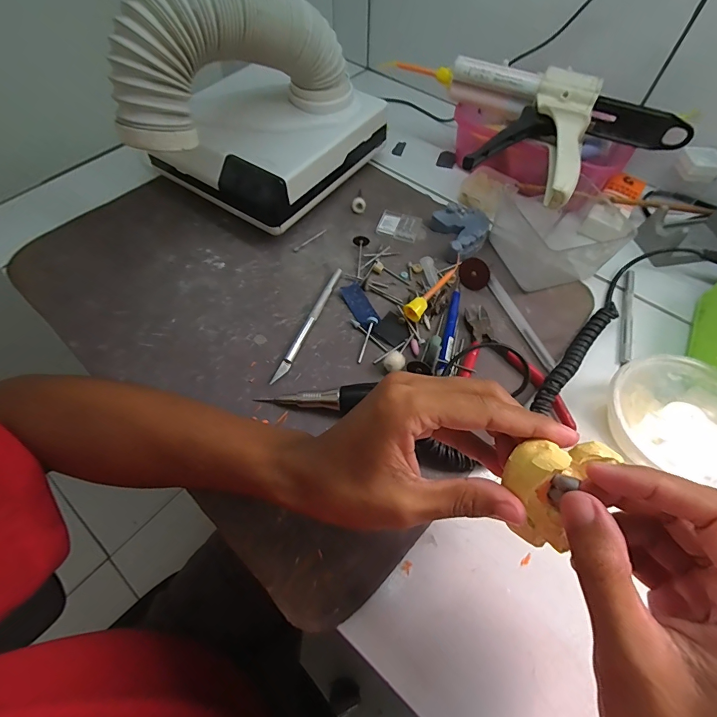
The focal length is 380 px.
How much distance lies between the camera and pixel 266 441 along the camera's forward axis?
9.57 inches

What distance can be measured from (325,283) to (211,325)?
0.116m

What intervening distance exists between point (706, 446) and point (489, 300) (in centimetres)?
19.8

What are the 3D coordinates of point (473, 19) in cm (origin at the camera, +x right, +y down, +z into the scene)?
(16.6, -49.2, 55.6)

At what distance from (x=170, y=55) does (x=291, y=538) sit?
1.221 ft

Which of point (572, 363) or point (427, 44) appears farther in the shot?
point (427, 44)

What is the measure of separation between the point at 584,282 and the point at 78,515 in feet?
3.390

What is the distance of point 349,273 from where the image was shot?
15.28 inches

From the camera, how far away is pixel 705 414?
0.281 metres

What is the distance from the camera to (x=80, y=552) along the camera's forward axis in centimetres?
86.6

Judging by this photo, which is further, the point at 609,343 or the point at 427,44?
the point at 427,44

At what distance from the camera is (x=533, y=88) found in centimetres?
39.0

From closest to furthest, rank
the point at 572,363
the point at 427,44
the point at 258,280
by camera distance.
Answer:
the point at 572,363
the point at 258,280
the point at 427,44

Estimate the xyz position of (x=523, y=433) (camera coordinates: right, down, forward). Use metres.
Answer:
(0.079, 0.036, 0.184)

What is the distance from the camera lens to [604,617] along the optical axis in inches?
5.77

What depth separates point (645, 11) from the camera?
37.9 centimetres

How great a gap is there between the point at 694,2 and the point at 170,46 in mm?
467

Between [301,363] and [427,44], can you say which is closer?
[301,363]

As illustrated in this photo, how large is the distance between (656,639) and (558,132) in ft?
1.344

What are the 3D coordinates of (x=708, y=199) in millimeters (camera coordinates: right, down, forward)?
(392, -178, 429)

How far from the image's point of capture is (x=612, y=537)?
153 mm

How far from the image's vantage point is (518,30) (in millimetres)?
557

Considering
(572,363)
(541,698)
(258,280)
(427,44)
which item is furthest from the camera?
(427,44)
